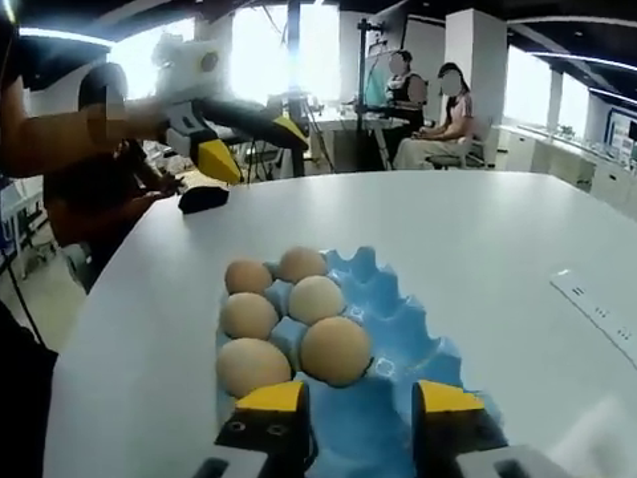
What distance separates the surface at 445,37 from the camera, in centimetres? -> 342.4cm
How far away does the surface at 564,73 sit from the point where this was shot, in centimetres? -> 368.7cm
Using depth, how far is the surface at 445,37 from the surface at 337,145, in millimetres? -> 3376mm
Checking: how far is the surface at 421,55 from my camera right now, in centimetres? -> 357.2cm
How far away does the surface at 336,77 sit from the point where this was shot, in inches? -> 150.4in
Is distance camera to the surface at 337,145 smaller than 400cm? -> yes
